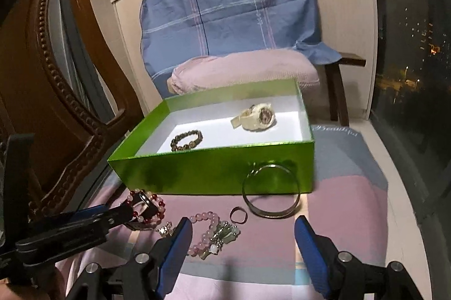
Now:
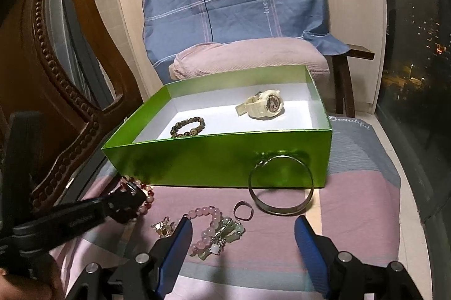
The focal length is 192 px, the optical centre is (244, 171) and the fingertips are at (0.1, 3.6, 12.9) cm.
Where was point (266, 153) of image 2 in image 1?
[257, 163]
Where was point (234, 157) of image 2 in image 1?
[229, 168]
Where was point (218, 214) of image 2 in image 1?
[216, 219]
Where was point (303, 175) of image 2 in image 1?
[291, 182]
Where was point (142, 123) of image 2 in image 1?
[143, 137]
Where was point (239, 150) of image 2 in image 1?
[233, 161]
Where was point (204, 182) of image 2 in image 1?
[202, 191]
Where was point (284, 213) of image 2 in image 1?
[275, 216]
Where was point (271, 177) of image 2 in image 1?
[262, 185]
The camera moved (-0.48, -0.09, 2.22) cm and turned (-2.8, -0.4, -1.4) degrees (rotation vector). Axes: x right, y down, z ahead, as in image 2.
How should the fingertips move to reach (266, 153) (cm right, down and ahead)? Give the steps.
Match in image 1: (257, 163)
Lens distortion: small
With the camera's turn undone = (257, 163) rotated by (2.8, 0.4, 1.4) degrees = (259, 154)
Disparity in x = 259 − 266 = -7 px, too small to triangulate
Estimated depth ≈ 16.6 cm
Right of the camera = (x − centre x) × depth / focal length = (266 − 244) × 16.6 / 192 = 1.9 cm
Down from the camera = (y − centre y) × depth / focal length = (153 − 171) × 16.6 / 192 = -1.6 cm
Offset = (right, down, depth) − fingertips = (1.9, -1.6, 16.6) − (0.1, 3.6, 12.9) = (1.8, -5.2, 3.7) cm
Between the fingers? no
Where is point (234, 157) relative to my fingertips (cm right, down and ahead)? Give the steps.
Match in image 1: (229, 168)
Lens distortion: small
With the camera's turn undone = (229, 168) rotated by (2.8, 0.4, 1.4) degrees = (231, 158)
Disparity in x = 231 − 234 = -3 px, too small to triangulate
Estimated depth ≈ 17.7 cm
Right of the camera = (x − centre x) × depth / focal length = (234 − 244) × 17.7 / 192 = -0.9 cm
Down from the camera = (y − centre y) × depth / focal length = (157 − 171) × 17.7 / 192 = -1.3 cm
Offset = (right, down, depth) − fingertips = (-0.9, -1.3, 17.7) − (0.1, 3.6, 12.9) = (-1.0, -4.9, 4.8) cm
Between the fingers? no
